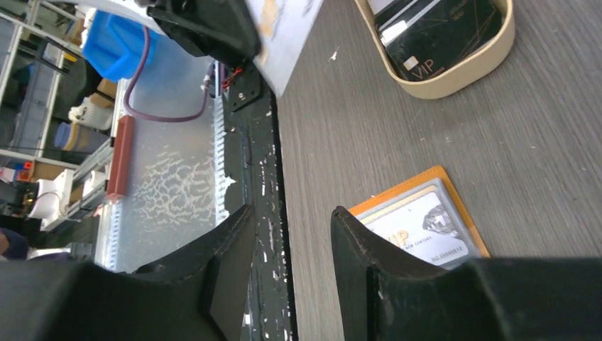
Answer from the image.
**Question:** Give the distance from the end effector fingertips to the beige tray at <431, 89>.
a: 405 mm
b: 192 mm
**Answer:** b: 192 mm

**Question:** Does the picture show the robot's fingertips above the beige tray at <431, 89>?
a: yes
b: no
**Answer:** b: no

